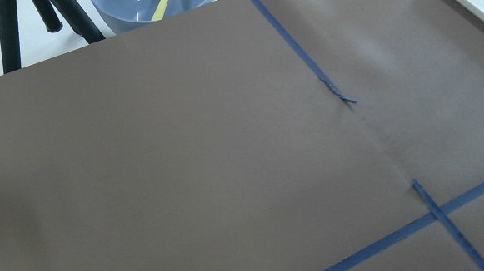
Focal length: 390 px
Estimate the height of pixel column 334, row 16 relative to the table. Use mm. 0 millimetres
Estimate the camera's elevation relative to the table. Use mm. 322 millimetres
